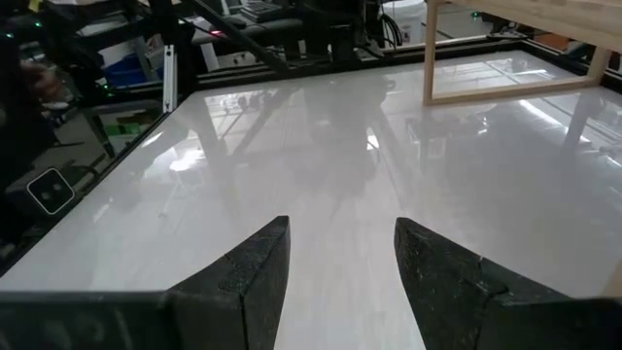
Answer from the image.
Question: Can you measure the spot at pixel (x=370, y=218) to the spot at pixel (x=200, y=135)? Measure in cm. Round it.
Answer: 34

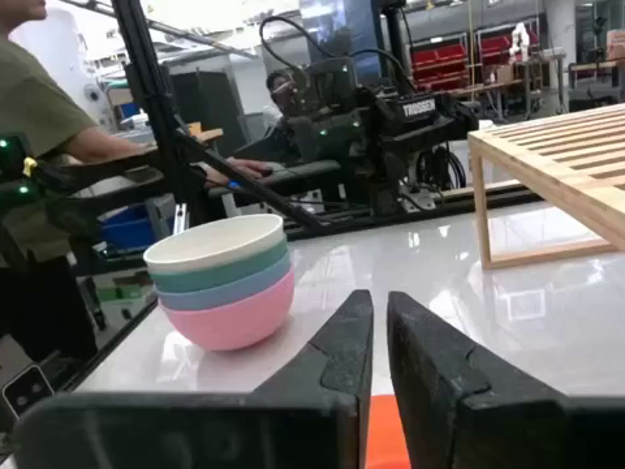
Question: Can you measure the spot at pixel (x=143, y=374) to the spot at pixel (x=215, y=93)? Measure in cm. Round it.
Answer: 397

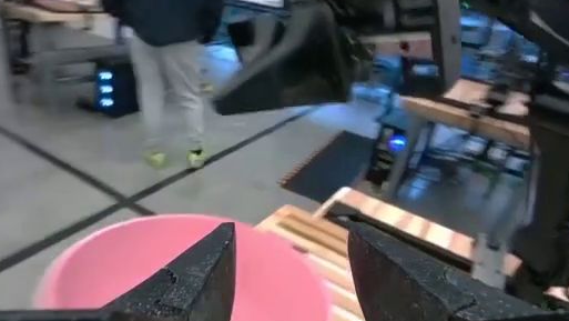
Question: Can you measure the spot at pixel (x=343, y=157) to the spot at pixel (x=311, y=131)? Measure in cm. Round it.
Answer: 58

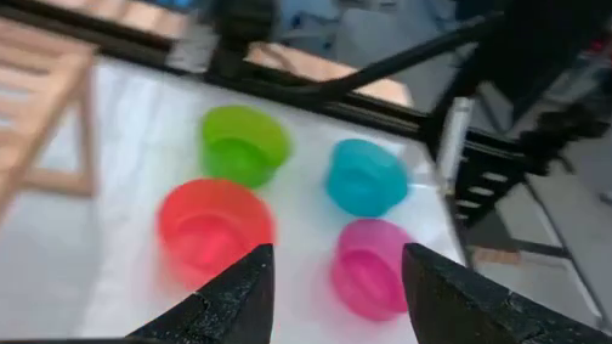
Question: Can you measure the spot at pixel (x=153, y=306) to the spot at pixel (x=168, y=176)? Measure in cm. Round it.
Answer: 17

